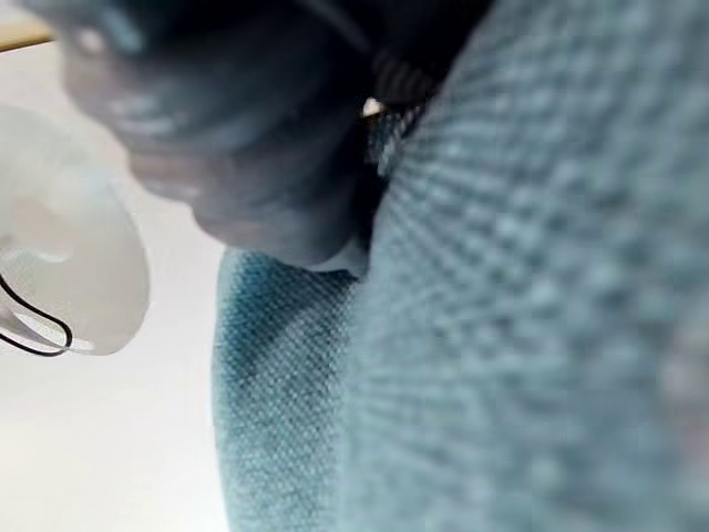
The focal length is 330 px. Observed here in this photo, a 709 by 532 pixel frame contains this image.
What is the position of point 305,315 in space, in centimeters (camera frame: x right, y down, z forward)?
(-1.2, 1.1, 10.3)

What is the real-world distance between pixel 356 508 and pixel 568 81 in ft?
0.31

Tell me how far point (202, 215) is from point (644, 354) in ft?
0.26

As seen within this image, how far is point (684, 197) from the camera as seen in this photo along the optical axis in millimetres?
38

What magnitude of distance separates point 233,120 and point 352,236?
0.04 meters

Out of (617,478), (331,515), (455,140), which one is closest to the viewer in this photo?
(617,478)

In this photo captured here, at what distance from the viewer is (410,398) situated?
67 millimetres

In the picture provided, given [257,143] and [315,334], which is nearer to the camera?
[257,143]

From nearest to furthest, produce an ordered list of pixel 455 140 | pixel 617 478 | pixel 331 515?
pixel 617 478, pixel 455 140, pixel 331 515

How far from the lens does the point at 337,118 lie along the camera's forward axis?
61mm

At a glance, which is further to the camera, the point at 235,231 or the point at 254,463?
the point at 254,463

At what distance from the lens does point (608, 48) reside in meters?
0.04

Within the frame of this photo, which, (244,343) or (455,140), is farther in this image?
(244,343)

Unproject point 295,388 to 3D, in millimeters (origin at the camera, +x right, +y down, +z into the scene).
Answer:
(-15, 34, 101)

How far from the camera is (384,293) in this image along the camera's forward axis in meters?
0.08

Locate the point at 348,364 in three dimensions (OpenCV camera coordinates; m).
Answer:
(0.001, 0.024, 0.093)

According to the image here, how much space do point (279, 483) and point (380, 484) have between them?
0.131 feet

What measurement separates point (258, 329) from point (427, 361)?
5.8 cm

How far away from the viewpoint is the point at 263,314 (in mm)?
104

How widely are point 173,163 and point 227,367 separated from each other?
0.07 metres

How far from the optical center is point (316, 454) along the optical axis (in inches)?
3.71

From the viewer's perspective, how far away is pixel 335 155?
6.6 centimetres

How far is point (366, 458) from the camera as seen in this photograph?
7.8 cm
